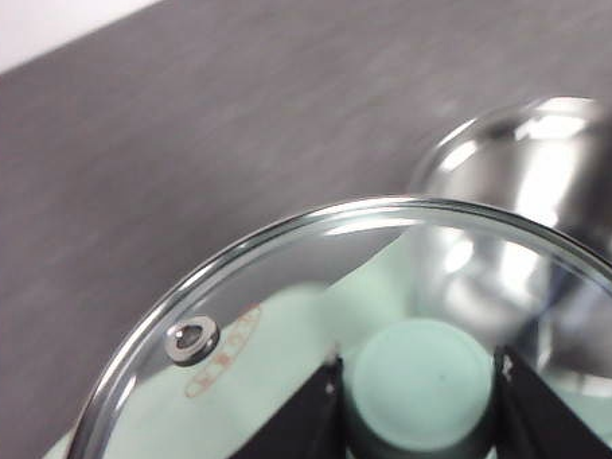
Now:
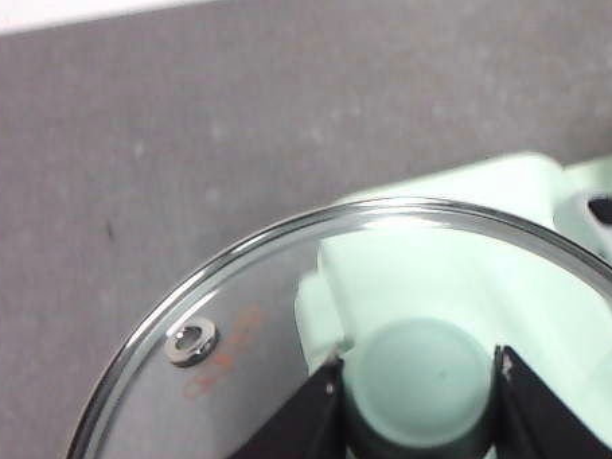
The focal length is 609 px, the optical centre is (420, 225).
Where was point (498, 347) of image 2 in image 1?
moved
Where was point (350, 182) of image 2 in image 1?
[98, 345]
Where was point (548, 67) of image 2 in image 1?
[315, 103]
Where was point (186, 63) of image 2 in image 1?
out of view
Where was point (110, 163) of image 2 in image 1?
out of view
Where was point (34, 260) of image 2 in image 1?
out of view
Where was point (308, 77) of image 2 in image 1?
[15, 207]
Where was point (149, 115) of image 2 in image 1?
out of view
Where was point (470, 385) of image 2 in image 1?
moved
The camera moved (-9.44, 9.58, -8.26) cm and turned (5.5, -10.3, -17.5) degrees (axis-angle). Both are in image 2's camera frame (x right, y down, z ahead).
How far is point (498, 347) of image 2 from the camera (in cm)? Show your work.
Same point in image 1: it moved, so can't triangulate
Depth ≈ 12.0 cm
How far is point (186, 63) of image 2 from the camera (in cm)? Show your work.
Same point in image 1: out of view, so can't triangulate
Depth ≈ 57.9 cm
